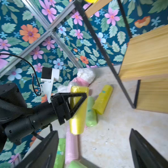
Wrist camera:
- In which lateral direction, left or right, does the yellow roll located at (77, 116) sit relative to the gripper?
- Left
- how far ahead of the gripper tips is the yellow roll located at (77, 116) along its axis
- Approximately 126 millimetres
